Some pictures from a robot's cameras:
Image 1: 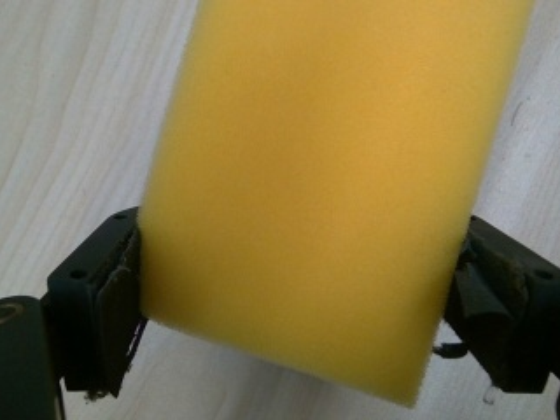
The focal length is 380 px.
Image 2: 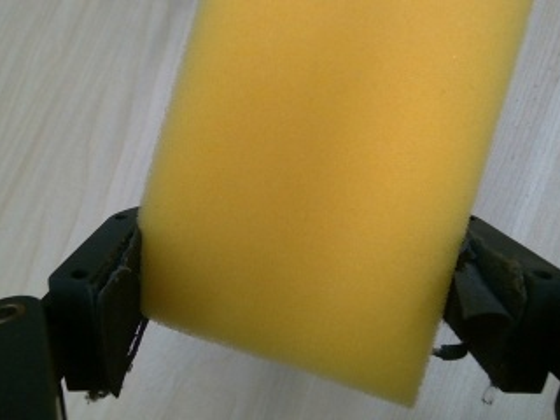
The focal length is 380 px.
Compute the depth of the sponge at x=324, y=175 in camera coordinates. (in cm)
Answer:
7.1 cm.
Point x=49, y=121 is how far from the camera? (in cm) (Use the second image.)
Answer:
The camera is 22.7 cm from point x=49, y=121.
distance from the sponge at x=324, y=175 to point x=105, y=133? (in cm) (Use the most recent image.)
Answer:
My estimate is 19.1 cm.
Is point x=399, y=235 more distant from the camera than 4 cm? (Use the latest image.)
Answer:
Yes.
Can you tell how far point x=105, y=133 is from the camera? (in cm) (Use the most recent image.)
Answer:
That's 22.1 cm.
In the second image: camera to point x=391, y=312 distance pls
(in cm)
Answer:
Roughly 7.2 cm.
